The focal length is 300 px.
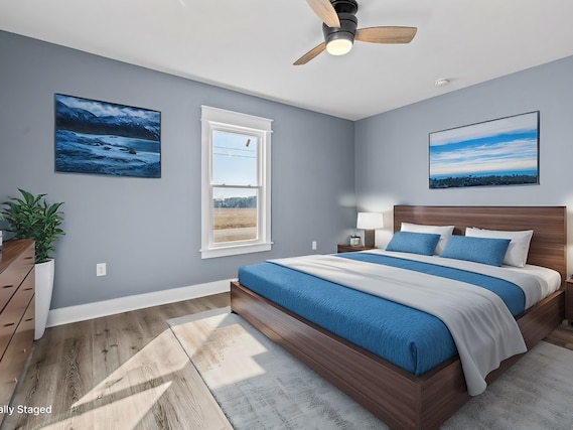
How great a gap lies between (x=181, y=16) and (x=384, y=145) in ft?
11.4

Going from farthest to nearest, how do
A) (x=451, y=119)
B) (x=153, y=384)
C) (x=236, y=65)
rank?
(x=451, y=119) > (x=236, y=65) > (x=153, y=384)

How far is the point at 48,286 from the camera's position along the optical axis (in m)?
2.53

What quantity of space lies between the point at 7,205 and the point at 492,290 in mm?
3968

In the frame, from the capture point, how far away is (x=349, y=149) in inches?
207

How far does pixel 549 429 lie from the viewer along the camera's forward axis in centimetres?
156

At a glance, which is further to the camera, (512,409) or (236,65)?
(236,65)

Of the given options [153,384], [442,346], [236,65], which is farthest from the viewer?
[236,65]

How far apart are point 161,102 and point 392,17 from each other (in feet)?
8.04

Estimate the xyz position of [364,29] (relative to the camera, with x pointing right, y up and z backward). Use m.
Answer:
(0.54, 1.31, -2.12)

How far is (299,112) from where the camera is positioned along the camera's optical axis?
4.58 meters

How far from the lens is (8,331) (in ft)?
5.06

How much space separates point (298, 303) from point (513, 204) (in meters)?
2.92

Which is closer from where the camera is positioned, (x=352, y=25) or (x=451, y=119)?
(x=352, y=25)

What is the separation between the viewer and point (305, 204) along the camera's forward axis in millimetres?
4685

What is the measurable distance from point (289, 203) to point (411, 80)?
87.9 inches

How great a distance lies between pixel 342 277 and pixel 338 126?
132 inches

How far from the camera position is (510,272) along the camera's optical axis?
2.67 metres

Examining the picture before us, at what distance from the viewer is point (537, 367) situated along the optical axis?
2145mm

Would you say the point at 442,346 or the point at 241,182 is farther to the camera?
the point at 241,182

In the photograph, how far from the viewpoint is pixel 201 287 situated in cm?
366

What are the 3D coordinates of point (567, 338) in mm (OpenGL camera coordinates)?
(2414, -1065, -2612)

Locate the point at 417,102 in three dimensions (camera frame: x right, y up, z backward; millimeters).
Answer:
(1881, 1626, -4340)
